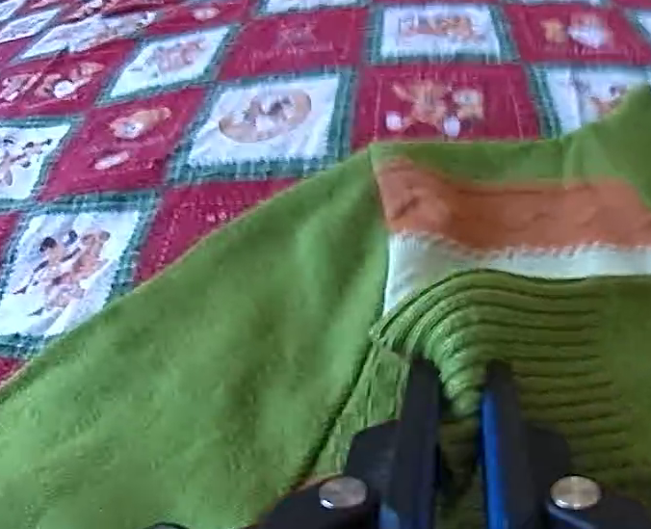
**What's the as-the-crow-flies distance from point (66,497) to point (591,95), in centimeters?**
Roughly 31.1 cm.

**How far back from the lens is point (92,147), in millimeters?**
Roughly 335 mm.

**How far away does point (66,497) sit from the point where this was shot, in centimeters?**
Roughly 16.8 cm.

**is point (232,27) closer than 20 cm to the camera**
No.

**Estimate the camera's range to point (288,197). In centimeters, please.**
Roughly 25.0 cm.

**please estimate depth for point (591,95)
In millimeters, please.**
Roughly 291 mm.

